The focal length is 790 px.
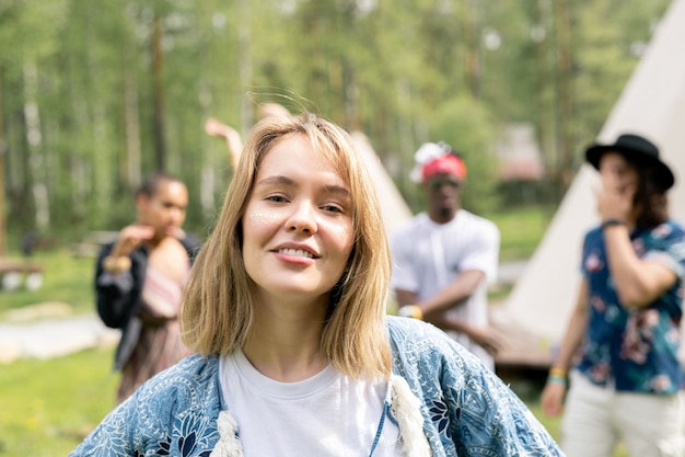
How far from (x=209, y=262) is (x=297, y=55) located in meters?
26.0

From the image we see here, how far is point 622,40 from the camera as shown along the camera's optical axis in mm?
31062

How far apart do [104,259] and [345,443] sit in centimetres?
292

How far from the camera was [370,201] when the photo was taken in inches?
61.9

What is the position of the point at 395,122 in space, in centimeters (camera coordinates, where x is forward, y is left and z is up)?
(3716, -250, 500)

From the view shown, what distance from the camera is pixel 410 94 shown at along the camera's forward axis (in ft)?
101

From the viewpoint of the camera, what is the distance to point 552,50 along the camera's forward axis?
2900 centimetres

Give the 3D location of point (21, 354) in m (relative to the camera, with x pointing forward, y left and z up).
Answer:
(9.98, 4.07, -1.59)

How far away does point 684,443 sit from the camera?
3.10 metres

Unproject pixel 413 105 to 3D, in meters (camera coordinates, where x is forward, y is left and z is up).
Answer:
(27.97, -2.50, 4.35)

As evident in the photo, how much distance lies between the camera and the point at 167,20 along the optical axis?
22766 millimetres

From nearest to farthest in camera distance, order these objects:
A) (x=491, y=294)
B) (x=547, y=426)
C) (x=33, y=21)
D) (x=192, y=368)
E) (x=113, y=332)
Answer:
(x=192, y=368), (x=547, y=426), (x=113, y=332), (x=491, y=294), (x=33, y=21)

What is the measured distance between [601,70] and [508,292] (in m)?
16.2

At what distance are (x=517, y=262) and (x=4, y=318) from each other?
1310 cm

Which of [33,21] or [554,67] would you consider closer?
[33,21]

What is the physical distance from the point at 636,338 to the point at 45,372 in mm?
7357

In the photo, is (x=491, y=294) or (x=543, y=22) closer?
(x=491, y=294)

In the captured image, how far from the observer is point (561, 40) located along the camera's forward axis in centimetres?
2202

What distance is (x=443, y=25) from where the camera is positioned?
3306 centimetres

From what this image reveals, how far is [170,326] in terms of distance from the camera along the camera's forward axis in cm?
414

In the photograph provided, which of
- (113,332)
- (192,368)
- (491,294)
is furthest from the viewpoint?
(491,294)

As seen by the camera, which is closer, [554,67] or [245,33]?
[245,33]

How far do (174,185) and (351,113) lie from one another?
2200 centimetres
